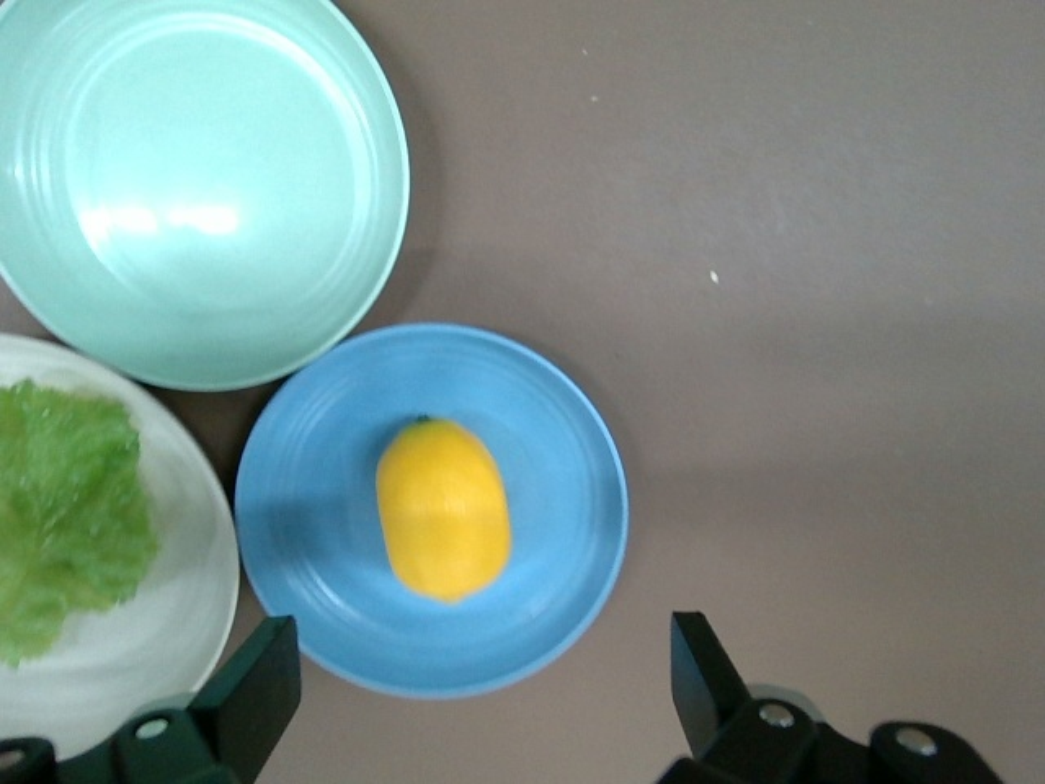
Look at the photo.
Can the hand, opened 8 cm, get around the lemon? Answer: Yes
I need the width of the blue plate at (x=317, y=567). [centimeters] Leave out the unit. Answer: 19.6
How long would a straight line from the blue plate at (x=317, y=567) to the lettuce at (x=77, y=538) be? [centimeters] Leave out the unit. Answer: 11.7
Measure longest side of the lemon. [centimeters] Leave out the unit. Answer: 8.4
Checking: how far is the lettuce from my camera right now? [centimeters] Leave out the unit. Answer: 31.1
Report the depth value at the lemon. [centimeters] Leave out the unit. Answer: 28.1
